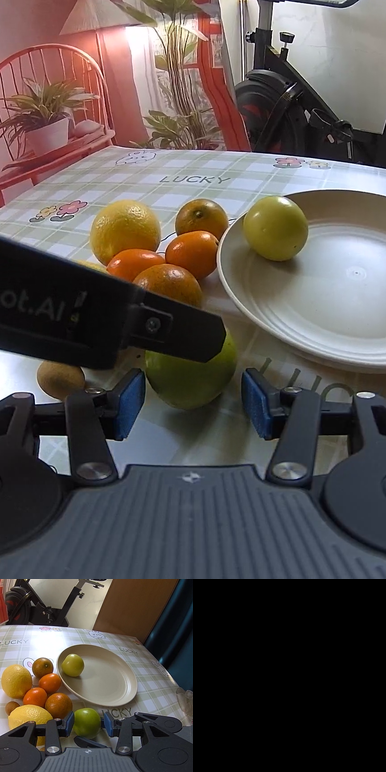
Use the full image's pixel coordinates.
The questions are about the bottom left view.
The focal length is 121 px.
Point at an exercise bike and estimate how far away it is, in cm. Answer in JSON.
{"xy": [46, 609], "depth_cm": 68.1}
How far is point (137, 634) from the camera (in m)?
0.61
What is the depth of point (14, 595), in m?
0.70
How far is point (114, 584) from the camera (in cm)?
42.9
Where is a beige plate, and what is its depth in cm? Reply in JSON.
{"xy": [107, 692], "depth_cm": 25.6}
